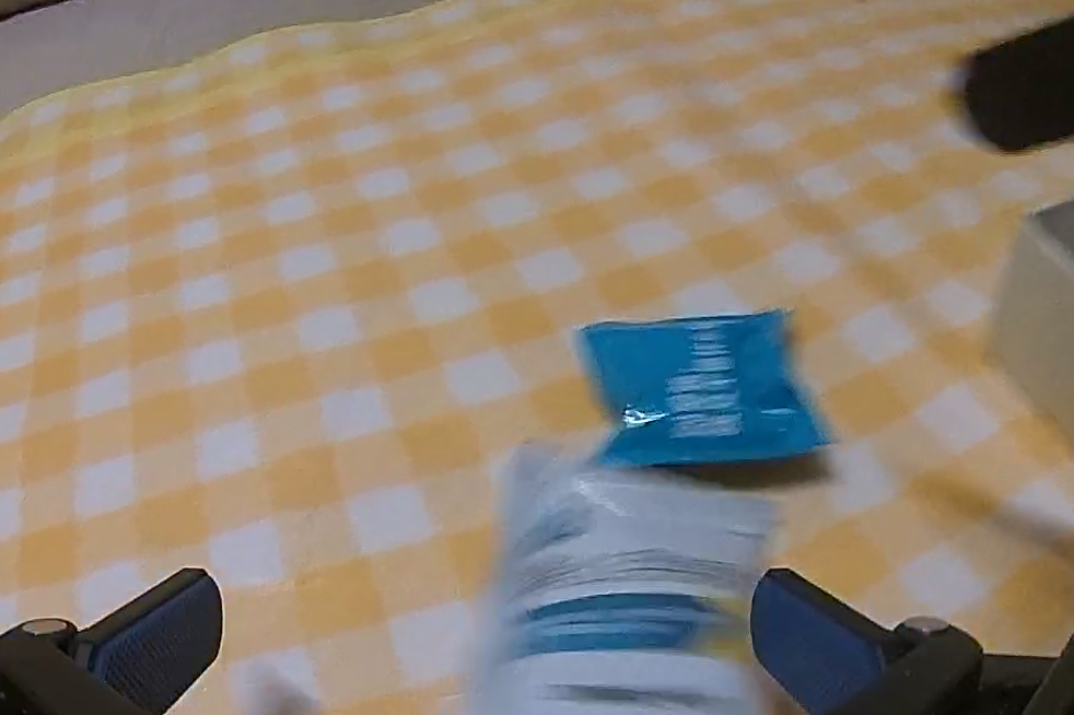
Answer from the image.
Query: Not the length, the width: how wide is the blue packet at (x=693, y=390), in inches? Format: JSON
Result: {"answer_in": 2.1}
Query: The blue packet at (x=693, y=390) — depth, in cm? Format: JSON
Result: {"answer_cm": 21.0}
